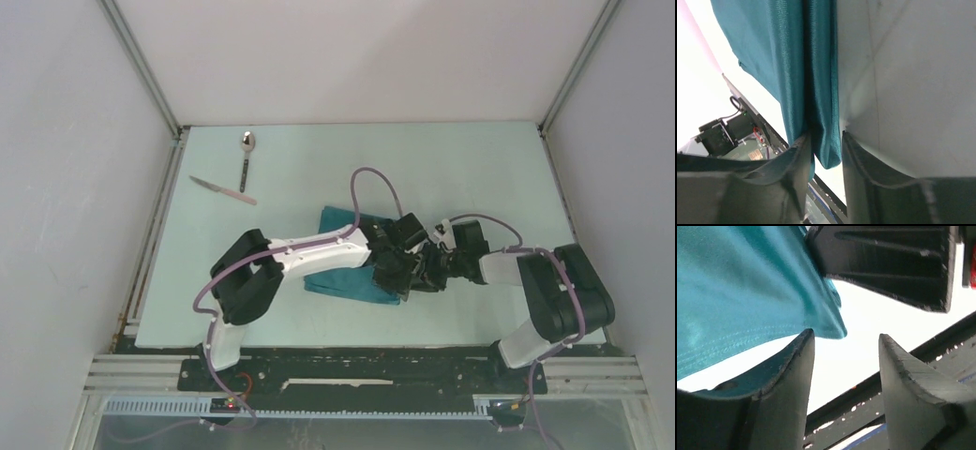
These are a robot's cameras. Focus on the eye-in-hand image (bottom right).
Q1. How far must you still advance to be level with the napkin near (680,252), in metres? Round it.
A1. 0.03 m

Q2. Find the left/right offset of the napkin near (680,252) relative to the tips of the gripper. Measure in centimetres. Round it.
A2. 9 cm left

